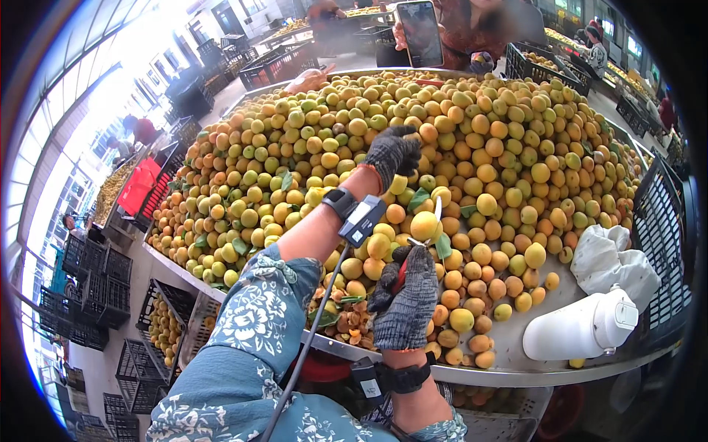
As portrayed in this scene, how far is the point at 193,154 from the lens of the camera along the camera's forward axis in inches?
24.45

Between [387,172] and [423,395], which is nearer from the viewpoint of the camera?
[423,395]

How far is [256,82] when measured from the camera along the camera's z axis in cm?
121.6

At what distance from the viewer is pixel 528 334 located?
11.90 inches

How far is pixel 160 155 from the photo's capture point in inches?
37.69

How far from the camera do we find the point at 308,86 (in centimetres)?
88.8

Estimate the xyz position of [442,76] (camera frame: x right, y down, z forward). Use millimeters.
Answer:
(386, -677, 740)

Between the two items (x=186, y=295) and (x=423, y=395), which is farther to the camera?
(x=186, y=295)

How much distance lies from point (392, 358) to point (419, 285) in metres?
0.096

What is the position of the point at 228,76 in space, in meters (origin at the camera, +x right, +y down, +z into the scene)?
(-2.132, -2.723, 2.744)

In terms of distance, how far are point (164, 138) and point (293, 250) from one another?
255.0 centimetres

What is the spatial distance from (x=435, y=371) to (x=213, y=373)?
0.319m

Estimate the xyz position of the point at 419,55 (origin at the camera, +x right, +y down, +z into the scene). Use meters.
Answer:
(0.144, -0.386, 0.360)

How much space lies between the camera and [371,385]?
0.242 meters

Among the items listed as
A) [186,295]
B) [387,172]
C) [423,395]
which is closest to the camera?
[423,395]

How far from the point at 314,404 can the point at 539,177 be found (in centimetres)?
63.5

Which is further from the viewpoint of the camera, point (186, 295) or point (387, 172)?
point (186, 295)

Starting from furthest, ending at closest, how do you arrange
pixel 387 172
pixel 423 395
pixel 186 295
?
pixel 186 295 > pixel 387 172 > pixel 423 395

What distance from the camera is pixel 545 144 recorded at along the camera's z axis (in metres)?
0.370

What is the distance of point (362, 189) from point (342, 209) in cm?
4.5

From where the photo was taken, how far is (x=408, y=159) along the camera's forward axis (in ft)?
1.263

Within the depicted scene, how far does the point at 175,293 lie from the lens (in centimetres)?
88.8

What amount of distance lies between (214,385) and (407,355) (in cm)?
20.1
